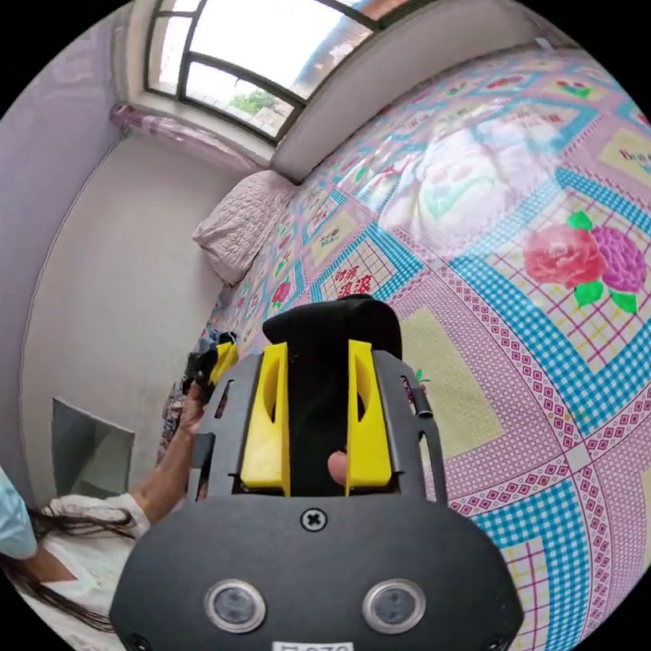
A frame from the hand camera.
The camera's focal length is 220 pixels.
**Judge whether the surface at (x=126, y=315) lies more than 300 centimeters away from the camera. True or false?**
false

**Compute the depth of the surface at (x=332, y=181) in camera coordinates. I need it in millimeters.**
923 millimeters, roughly.

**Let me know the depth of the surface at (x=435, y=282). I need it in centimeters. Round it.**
27 centimeters or so.

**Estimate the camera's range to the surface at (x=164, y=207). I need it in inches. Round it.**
I'd say 64 inches.

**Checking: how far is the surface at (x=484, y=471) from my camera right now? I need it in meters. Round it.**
The surface at (x=484, y=471) sits about 0.13 meters away.

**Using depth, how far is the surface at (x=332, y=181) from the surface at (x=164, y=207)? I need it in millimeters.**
They're about 1734 millimeters apart.

